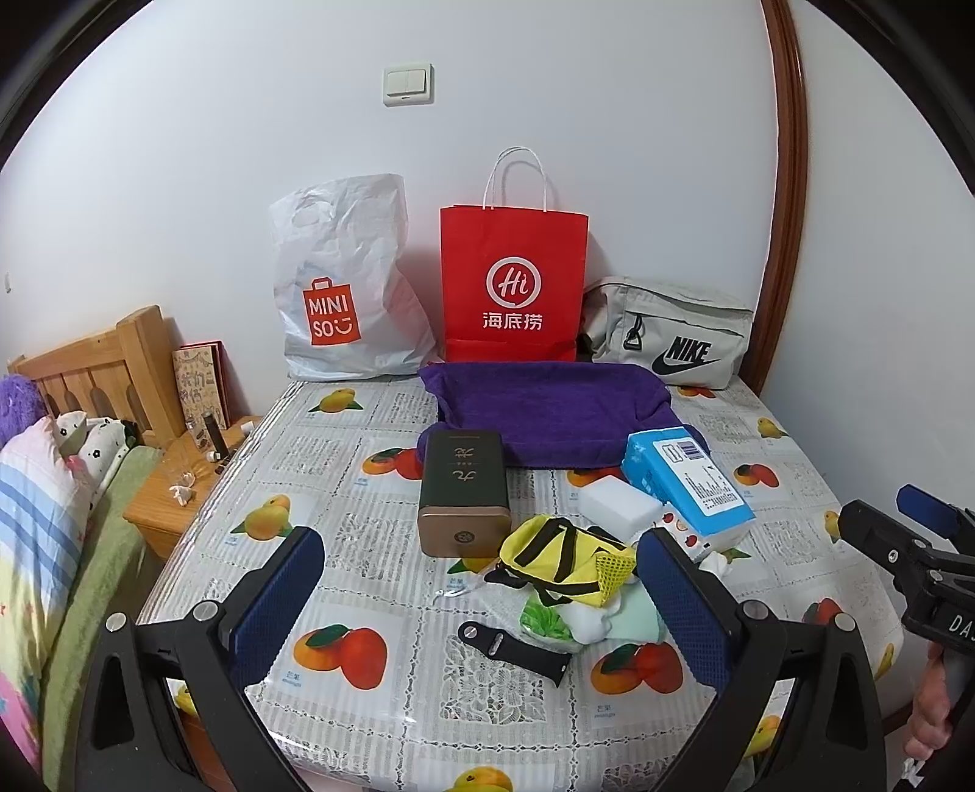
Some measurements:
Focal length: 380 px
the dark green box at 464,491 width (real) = 7.8 cm
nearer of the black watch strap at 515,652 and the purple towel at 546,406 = the black watch strap
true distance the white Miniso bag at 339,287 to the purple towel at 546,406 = 34.8 cm
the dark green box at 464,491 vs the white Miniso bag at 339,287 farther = the white Miniso bag
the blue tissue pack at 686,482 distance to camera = 34.3 cm
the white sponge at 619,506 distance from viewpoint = 33.7 cm
